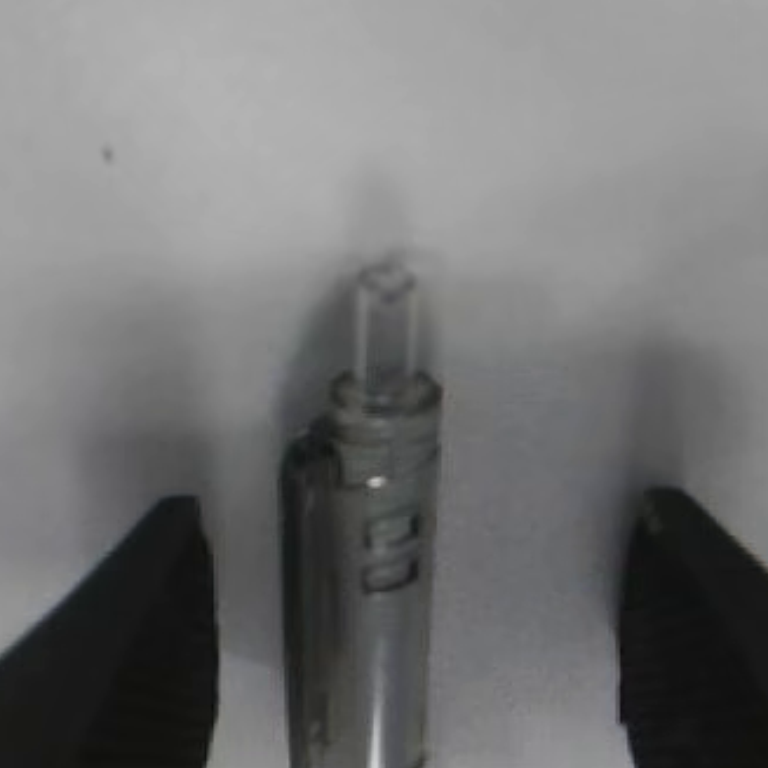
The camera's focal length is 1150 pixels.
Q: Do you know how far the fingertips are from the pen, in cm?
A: Around 1.2 cm, I'd say.
